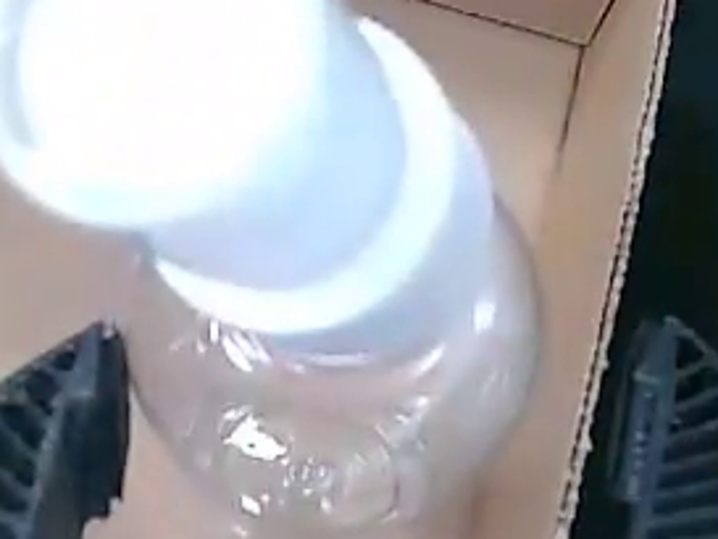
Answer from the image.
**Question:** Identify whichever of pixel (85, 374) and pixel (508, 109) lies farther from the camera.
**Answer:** Pixel (508, 109)

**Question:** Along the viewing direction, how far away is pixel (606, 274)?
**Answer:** 6.1 inches

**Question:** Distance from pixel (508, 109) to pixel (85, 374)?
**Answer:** 4.7 inches

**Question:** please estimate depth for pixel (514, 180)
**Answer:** 8.3 inches

